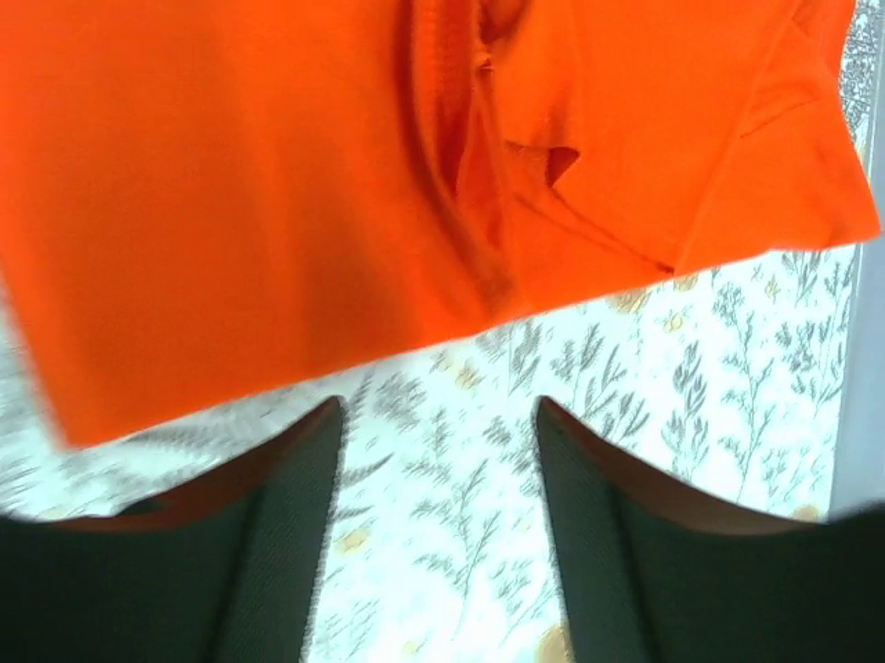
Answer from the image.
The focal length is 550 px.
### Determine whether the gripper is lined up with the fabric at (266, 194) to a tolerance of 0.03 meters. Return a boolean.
False

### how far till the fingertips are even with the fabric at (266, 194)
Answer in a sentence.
Along the gripper's pointing direction, the fabric at (266, 194) lies ahead of the fingertips by 0.094 meters.

